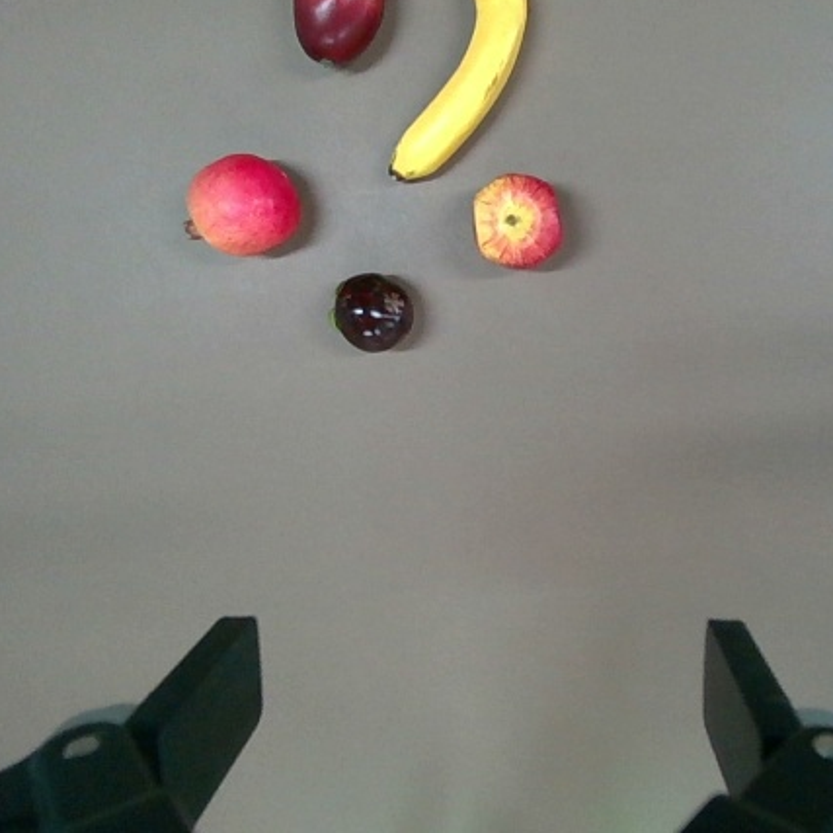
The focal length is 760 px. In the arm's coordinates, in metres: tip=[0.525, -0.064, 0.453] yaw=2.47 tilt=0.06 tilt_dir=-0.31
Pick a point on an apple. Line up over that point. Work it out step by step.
Apple: pixel (517, 221)
Going straight down, the gripper lands at: (547, 388)
Gap right in the image ≈ -0.017 m
Gap up in the image ≈ 0.129 m
Image right, in the arm's axes = (cos(yaw), sin(yaw)) = (cos(2.47), sin(2.47)) = (-0.783, 0.622)
Image up, in the arm's axes = (-sin(yaw), cos(yaw)) = (-0.622, -0.783)
Move = gap right × image right + gap up × image up = -0.017 × (-0.783, 0.622) + 0.129 × (-0.622, -0.783) = (-0.067, -0.112) m
Goal = tip + move = (0.525, -0.064) + (-0.067, -0.112) = (0.458, -0.176) m
Length of the move = √((-0.067)² + (-0.112)²) = 0.131 m
Lined up before the move (within 0.02 m)? 0.131 ≥ 0.02, so no
